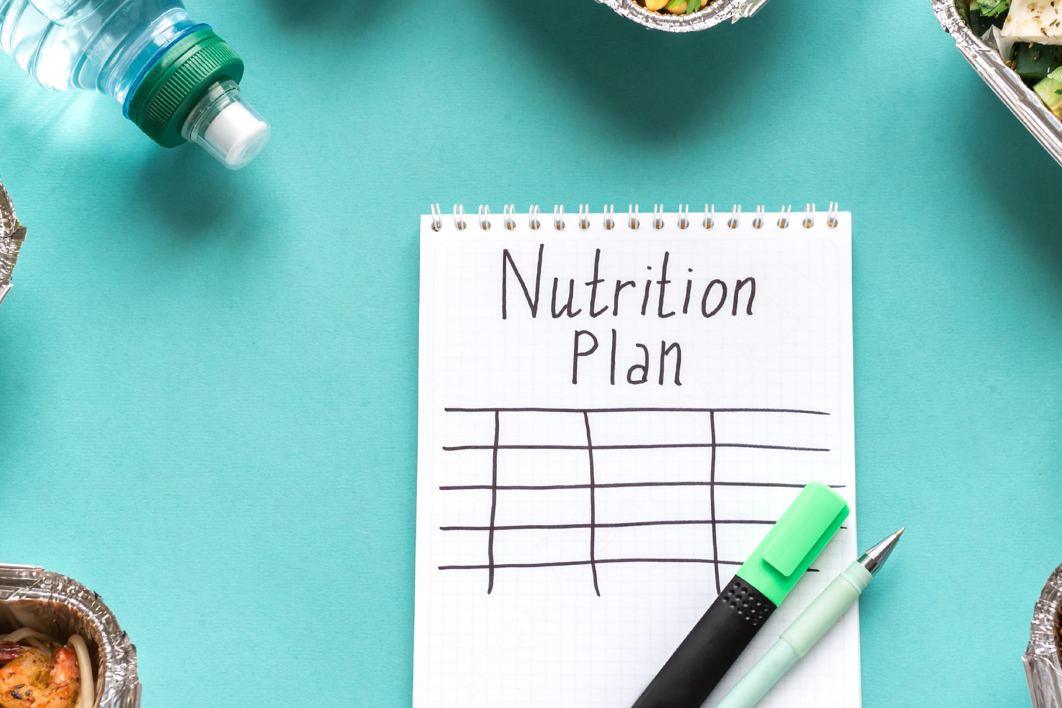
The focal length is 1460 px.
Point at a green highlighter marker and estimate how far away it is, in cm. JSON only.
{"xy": [714, 643], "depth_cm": 49.4}
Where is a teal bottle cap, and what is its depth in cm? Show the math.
Pixel: (181, 83)
Edge pixels: (141, 130), (221, 38)
Size in the image = √((221 − 141)² + (130 − 38)²) = 122 px
True size ≈ 4.1 cm
Distance from the camera = focal length × true size / size in the image = 1460 × 4.1 / 122 = 49.1 cm
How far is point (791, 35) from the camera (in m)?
0.525
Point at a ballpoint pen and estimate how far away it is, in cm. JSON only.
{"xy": [753, 689], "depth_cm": 49.4}
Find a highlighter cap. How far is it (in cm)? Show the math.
Pixel: (795, 541)
Edge pixels: (756, 589), (835, 490)
Size in the image = √((835 − 756)² + (589 − 490)²) = 127 px
True size ≈ 4.3 cm
Distance from the camera = focal length × true size / size in the image = 1460 × 4.3 / 127 = 49.4 cm
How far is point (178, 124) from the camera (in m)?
0.497
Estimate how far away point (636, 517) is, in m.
0.507
